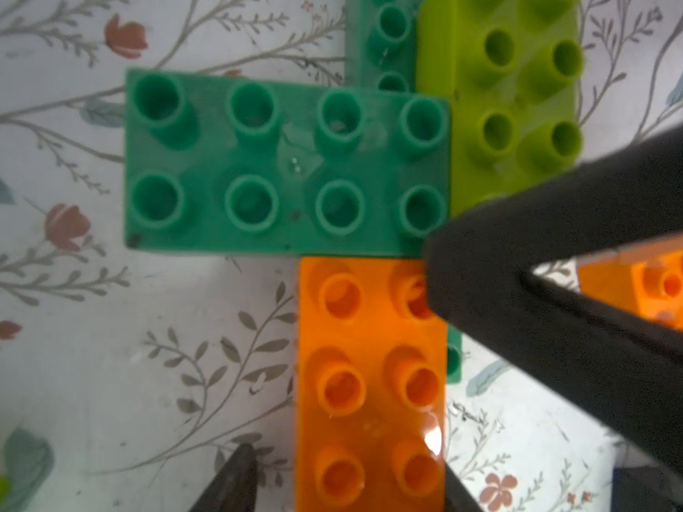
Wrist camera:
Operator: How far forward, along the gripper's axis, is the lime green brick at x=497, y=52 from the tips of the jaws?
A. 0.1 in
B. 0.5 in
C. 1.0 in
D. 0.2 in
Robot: C
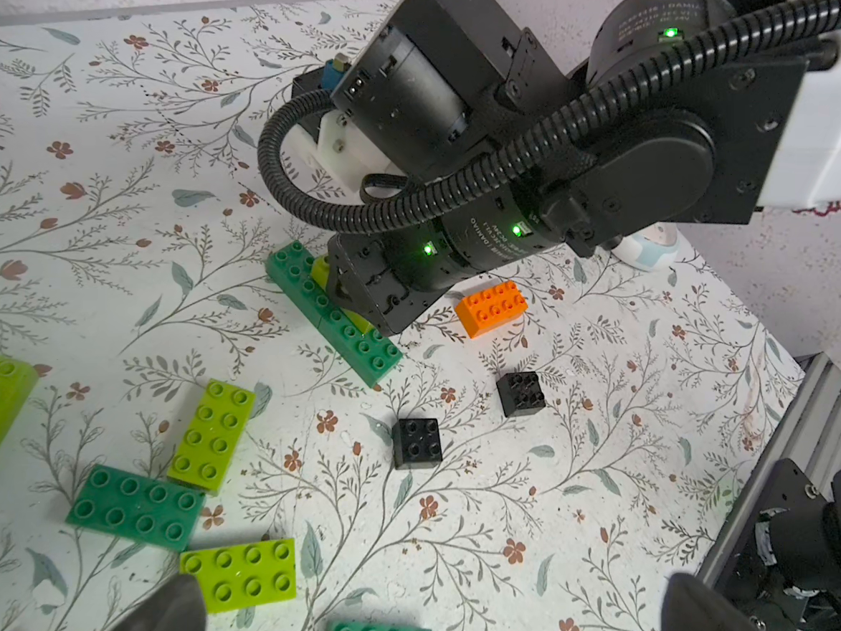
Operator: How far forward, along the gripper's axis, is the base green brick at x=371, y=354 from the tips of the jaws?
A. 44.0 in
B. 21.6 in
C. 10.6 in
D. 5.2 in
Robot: C
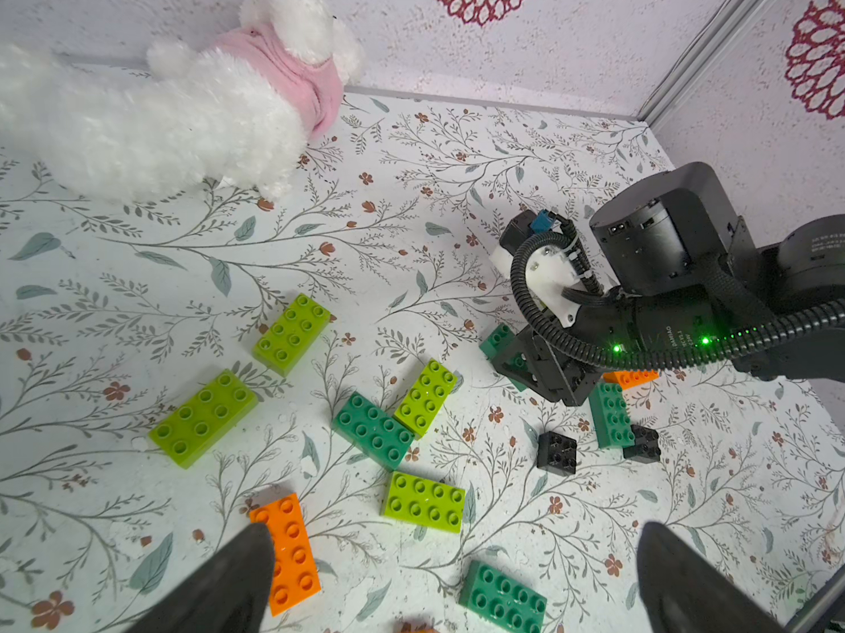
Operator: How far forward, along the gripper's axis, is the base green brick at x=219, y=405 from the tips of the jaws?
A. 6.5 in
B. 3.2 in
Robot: A
